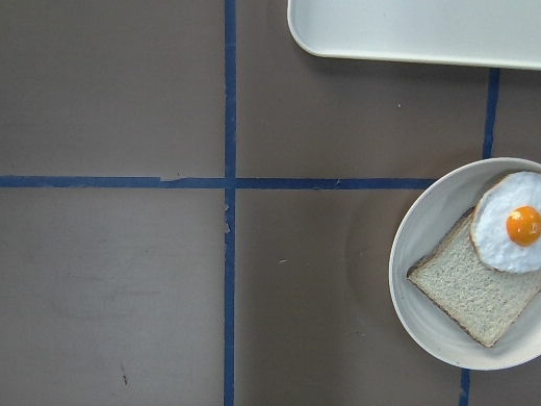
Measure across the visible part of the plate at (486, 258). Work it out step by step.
Real span ≈ 20.0 cm
Edge pixels: (486, 160), (486, 370)
Apparent span = 370 − 160 = 210 px
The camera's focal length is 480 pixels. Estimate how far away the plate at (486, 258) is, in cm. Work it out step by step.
Distance = focal length × real span / apparent span = 480 × 20.0 / 210 = 45.7 cm
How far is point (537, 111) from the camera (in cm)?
45.2
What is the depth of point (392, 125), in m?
0.449
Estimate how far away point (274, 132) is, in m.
0.447
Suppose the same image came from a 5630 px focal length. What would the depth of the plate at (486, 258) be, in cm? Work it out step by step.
Distance = focal length × real span / apparent span = 5630 × 20.0 / 210 = 536.2 cm
